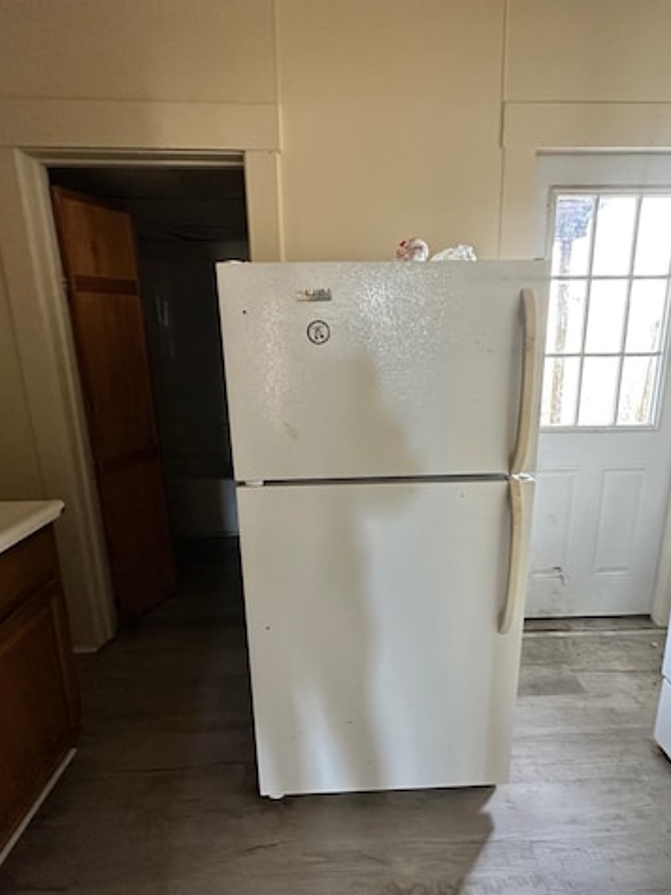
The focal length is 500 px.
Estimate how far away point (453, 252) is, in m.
1.49
